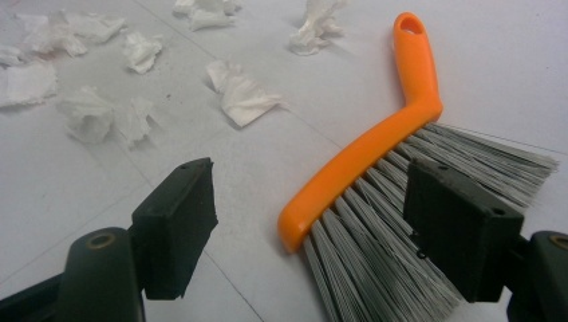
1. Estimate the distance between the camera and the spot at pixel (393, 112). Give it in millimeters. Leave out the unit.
184
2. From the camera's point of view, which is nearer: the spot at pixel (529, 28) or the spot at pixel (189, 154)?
spot at pixel (189, 154)
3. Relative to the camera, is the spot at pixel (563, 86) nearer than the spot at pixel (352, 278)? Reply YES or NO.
NO
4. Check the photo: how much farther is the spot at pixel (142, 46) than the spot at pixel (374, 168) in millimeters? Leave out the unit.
71
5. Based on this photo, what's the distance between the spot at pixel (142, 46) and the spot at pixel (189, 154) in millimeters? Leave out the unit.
109
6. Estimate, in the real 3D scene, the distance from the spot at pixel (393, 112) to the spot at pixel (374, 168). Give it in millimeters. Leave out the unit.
57
